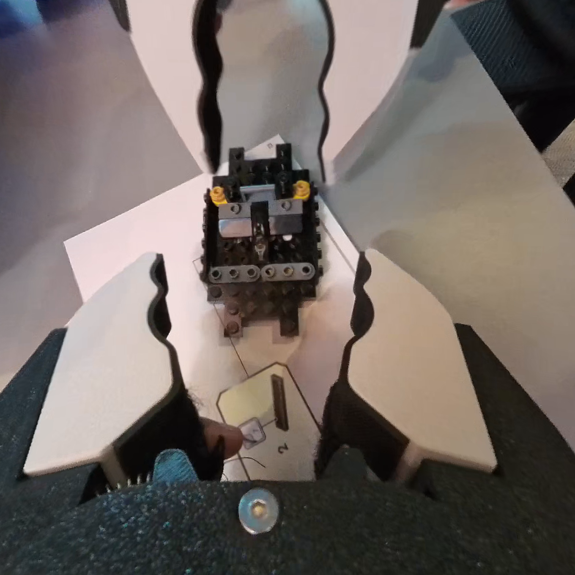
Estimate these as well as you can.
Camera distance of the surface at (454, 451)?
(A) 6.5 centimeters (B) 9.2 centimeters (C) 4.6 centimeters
A
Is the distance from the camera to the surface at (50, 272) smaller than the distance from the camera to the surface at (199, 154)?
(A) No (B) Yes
A
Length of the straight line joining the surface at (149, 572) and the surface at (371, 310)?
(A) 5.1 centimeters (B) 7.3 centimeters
B
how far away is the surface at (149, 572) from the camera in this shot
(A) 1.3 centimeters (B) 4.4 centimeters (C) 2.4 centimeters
B
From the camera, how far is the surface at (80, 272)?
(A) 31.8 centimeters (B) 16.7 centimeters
B
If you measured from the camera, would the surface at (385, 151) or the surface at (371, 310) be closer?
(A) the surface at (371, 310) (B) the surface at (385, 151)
A
